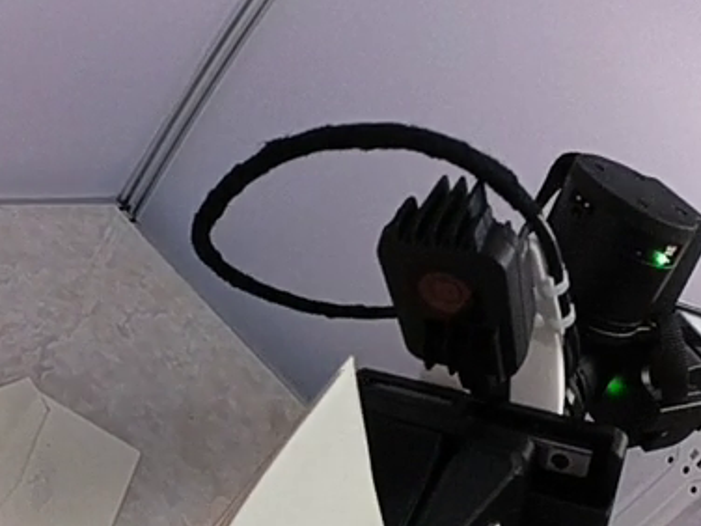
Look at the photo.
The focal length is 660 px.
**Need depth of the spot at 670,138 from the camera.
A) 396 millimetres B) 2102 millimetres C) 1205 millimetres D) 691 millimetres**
D

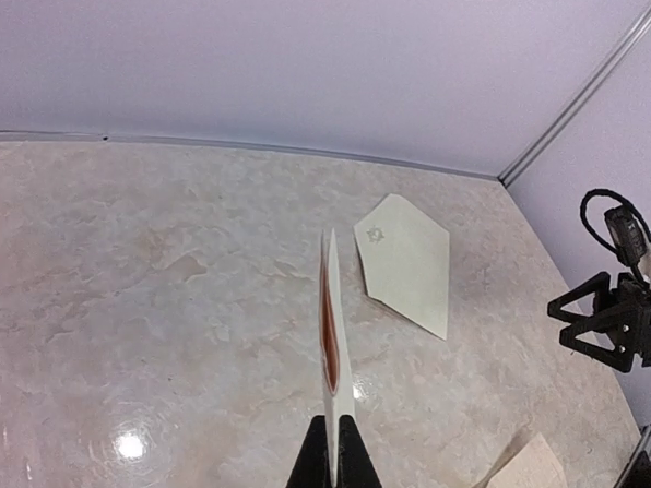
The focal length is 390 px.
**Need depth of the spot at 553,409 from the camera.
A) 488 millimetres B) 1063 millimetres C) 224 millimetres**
A

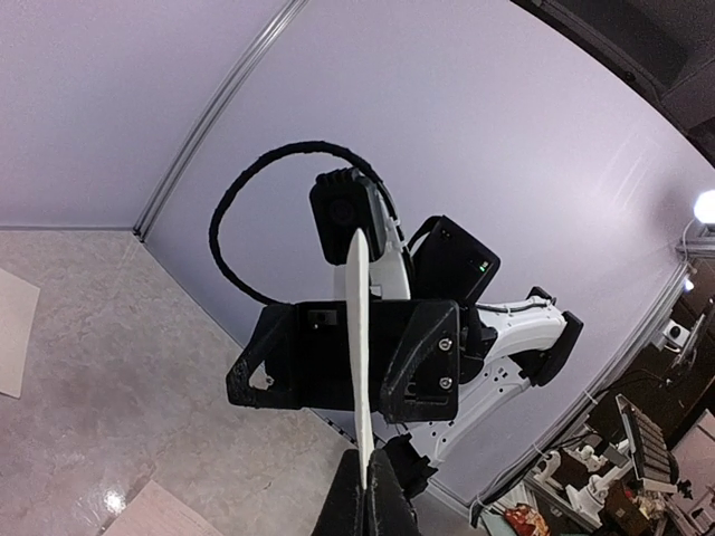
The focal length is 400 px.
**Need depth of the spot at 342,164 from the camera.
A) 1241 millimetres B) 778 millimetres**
B

